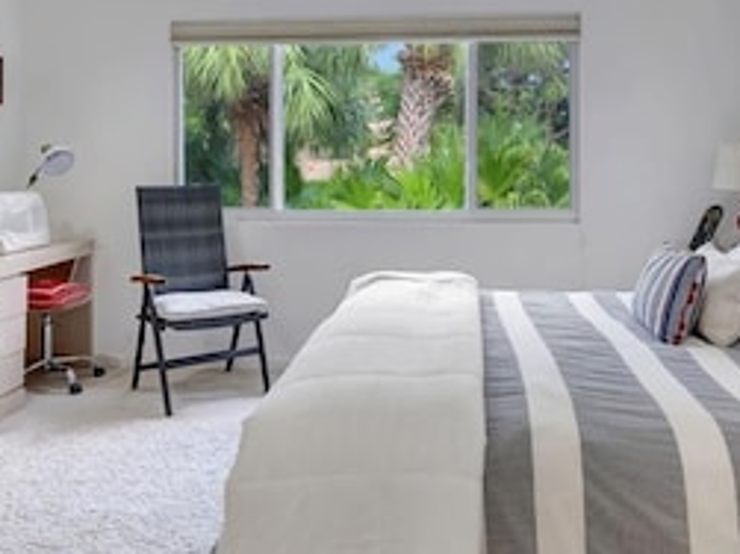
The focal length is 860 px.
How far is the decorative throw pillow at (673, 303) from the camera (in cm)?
256.6
